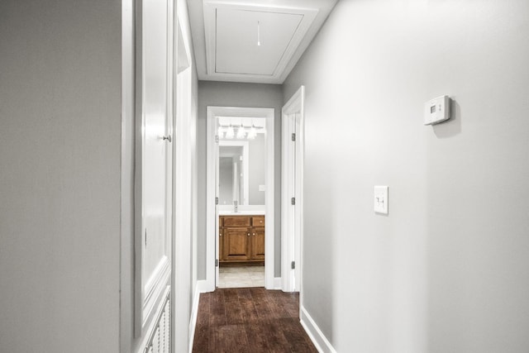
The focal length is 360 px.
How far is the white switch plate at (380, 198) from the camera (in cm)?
166.1
